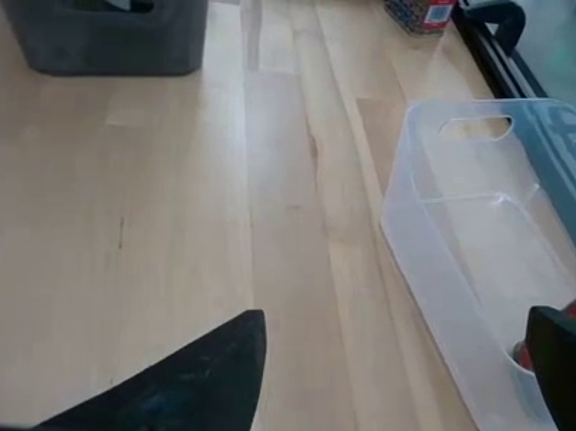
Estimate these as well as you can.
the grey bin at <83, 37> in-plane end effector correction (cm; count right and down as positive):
[-19, -8]
